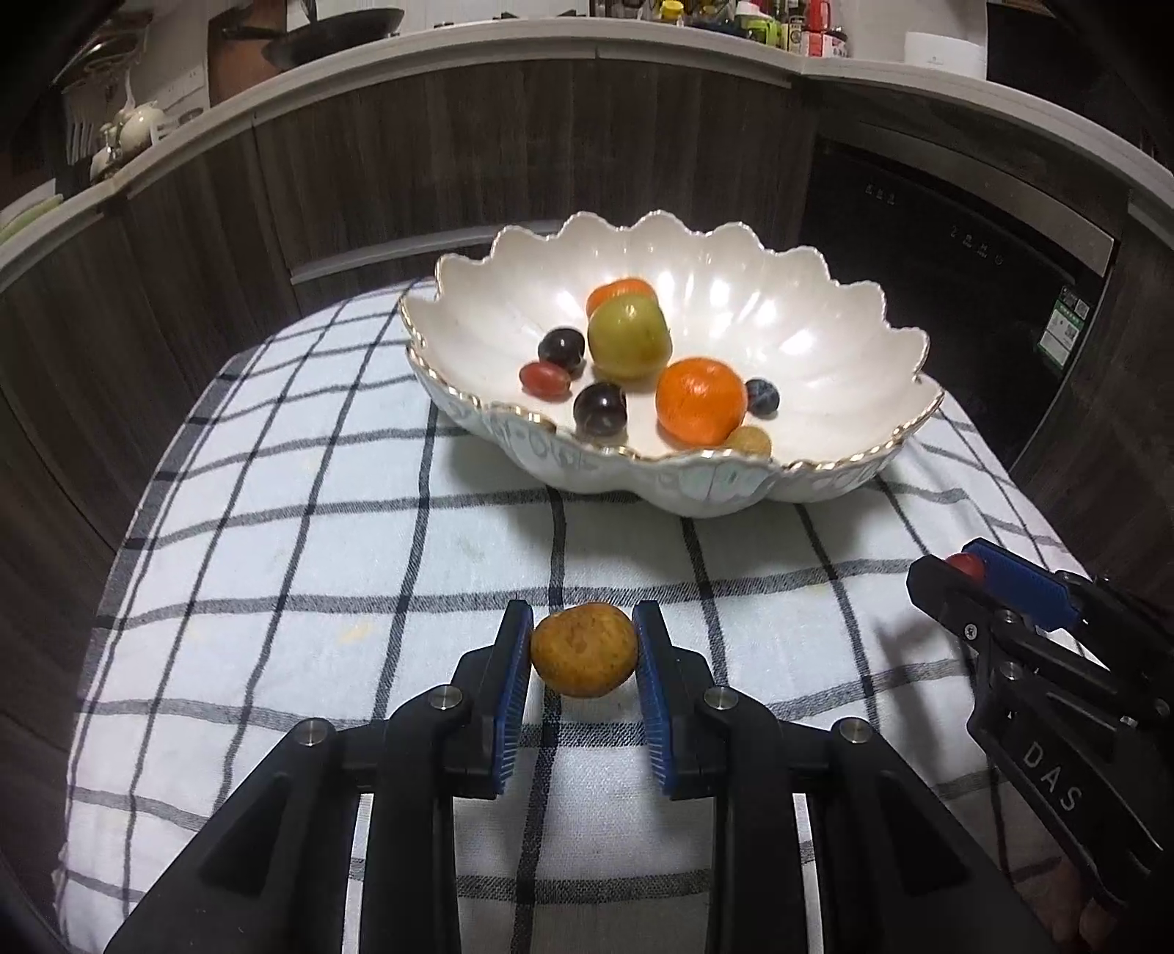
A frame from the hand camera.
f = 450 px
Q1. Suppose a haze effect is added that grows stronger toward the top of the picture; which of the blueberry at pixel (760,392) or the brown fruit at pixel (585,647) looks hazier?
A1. The blueberry

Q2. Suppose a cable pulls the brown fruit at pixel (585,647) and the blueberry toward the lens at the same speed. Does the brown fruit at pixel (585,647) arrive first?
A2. Yes

